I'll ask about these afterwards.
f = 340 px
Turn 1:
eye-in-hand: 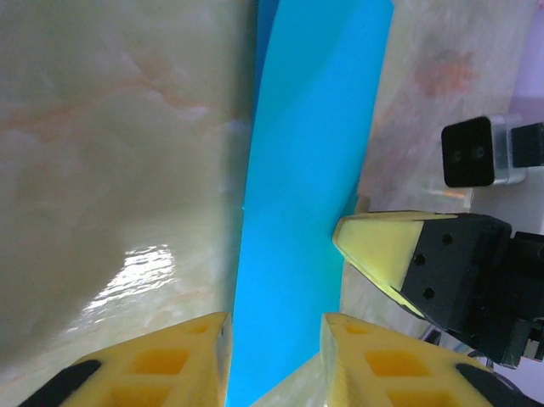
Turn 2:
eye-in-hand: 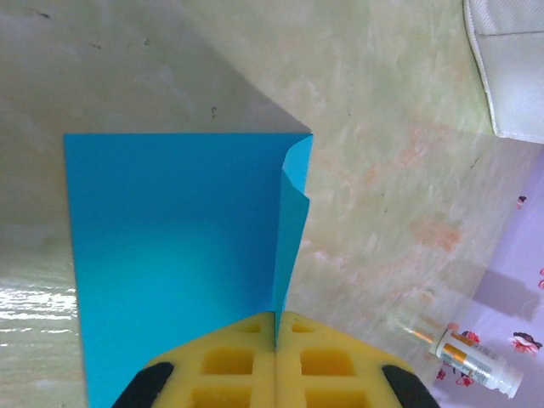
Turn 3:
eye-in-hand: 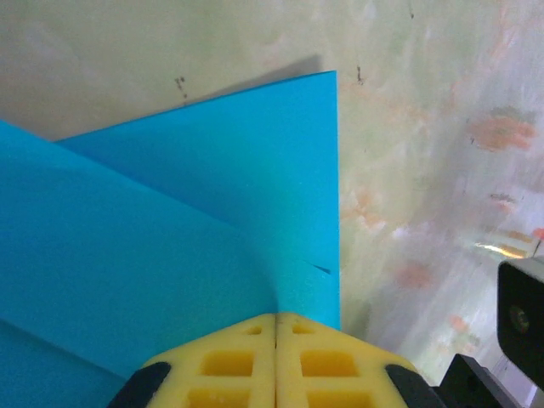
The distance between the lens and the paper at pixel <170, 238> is 6.4 cm.
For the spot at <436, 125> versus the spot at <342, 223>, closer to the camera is the spot at <342, 223>.
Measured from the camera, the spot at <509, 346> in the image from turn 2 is 61.7 cm away.
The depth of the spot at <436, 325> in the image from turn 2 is 47.6 cm.
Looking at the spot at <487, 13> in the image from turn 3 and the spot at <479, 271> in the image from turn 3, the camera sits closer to the spot at <487, 13> in the image from turn 3.
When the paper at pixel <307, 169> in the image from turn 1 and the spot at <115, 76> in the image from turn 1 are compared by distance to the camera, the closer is the spot at <115, 76> in the image from turn 1.
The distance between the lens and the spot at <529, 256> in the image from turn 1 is 16.4 cm.
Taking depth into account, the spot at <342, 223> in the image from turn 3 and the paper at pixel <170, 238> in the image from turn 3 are 5.9 cm apart.
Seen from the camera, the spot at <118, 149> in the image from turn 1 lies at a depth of 9.1 cm.
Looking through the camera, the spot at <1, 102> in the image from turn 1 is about 7.0 cm away.
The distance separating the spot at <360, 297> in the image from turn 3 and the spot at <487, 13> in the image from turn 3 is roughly 12.8 cm.
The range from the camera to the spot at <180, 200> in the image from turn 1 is 11.0 cm.
